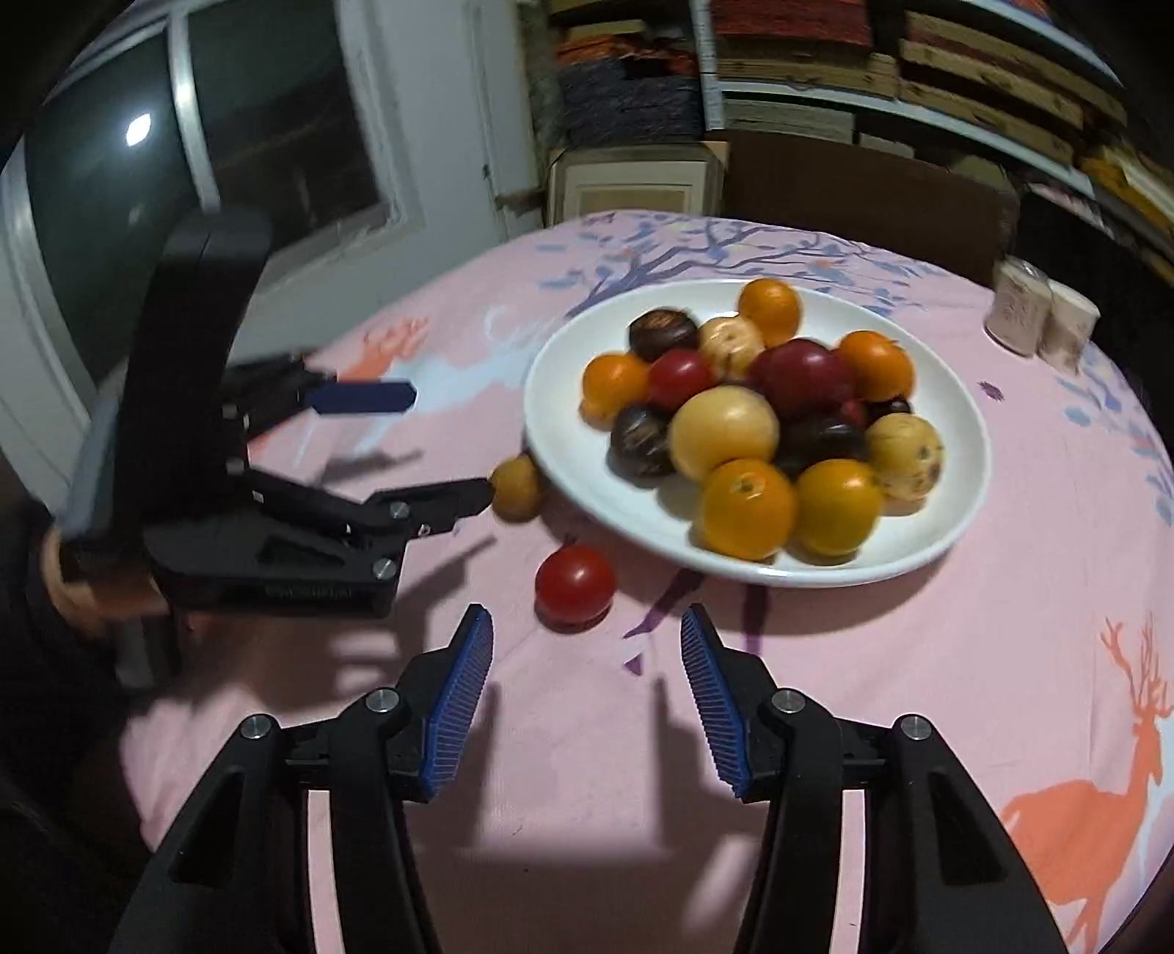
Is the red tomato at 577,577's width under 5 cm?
Yes
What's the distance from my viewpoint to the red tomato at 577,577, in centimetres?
16.3 cm
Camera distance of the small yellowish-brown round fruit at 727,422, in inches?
6.4 in
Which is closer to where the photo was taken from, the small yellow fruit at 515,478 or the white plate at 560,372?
The small yellow fruit
